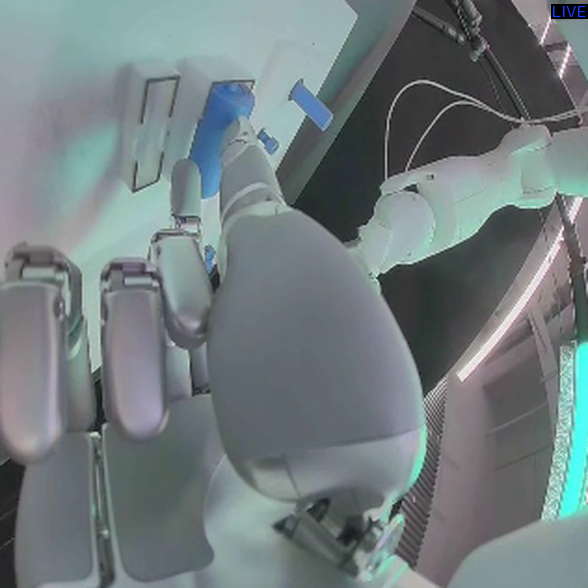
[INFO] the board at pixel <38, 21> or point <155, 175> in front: The board at pixel <38, 21>.
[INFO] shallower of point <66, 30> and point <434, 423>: Point <66, 30>.
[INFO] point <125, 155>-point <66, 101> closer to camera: Point <66, 101>.
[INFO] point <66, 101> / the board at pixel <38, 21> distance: 2.9 cm.
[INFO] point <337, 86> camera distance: 35.4 cm.
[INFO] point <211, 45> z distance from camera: 9.7 cm.
